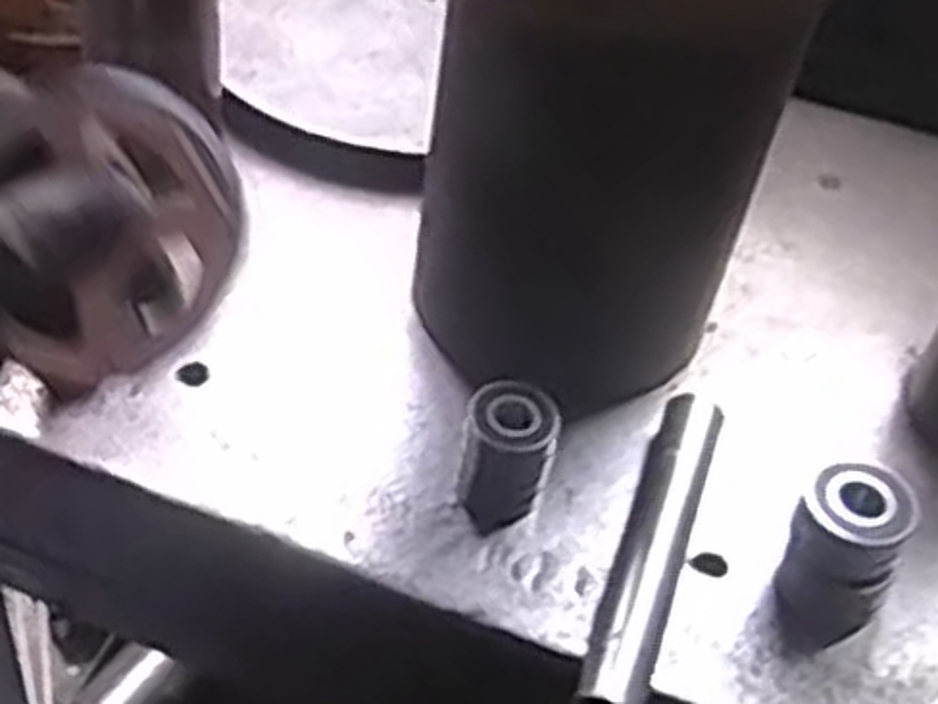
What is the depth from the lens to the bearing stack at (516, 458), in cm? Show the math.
Opposite edges: (520, 383), (486, 536)
Real size parallel to the image plane ≈ 6.1 cm
Size in the image = √((520 − 486)² + (536 − 383)²) = 157 px
Focal length ≈ 1330 px
Depth = focal length × real size ÷ size in the image = 1330 × 6.1 ÷ 157 = 51.7 cm
